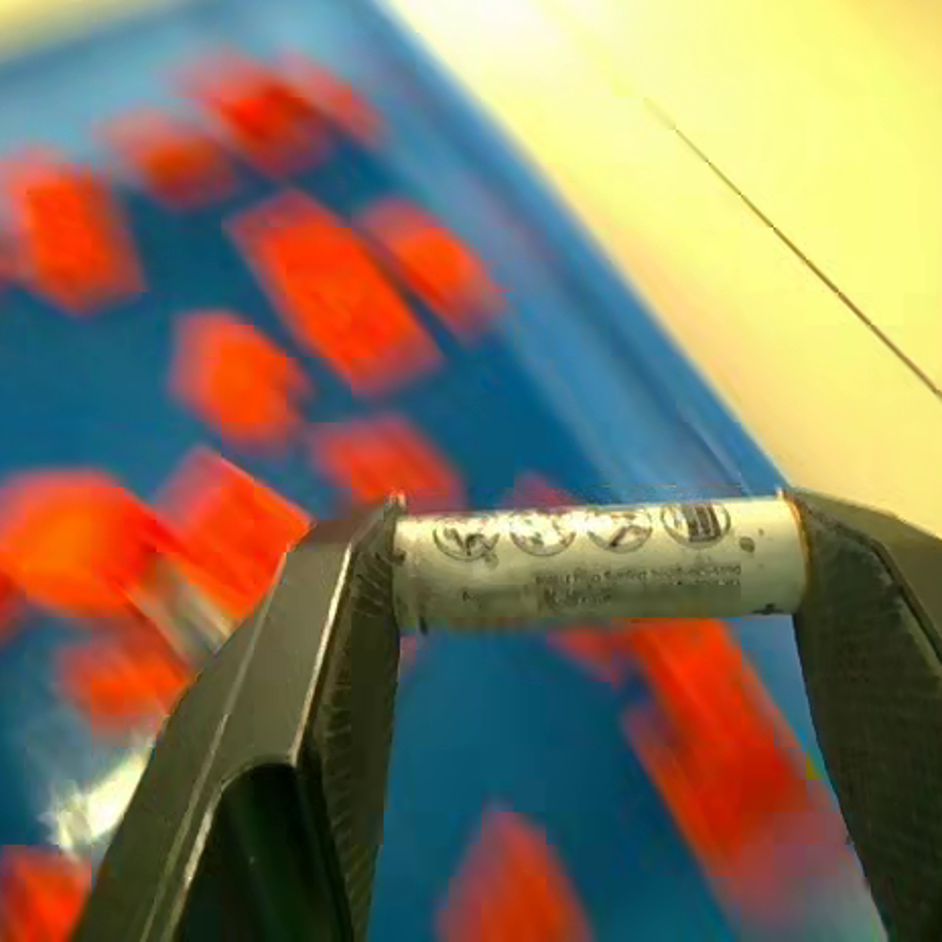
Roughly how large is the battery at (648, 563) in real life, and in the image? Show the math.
Physical size ≈ 4.6 cm
Edges: (395, 577), (804, 556)
Apparent size = √((804 - 395)² + (577 - 556)²) = 410 px
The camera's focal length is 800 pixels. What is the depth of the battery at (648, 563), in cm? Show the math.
Depth = focal length · physical size / apparent size = 800 · 4.6 / 410 = 9.0 cm
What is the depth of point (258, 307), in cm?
24.5
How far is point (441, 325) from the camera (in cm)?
23.8
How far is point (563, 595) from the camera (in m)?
0.090
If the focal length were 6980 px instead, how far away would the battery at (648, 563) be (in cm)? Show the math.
Depth = focal length · physical size / apparent size = 6980 · 4.6 / 410 = 78.3 cm
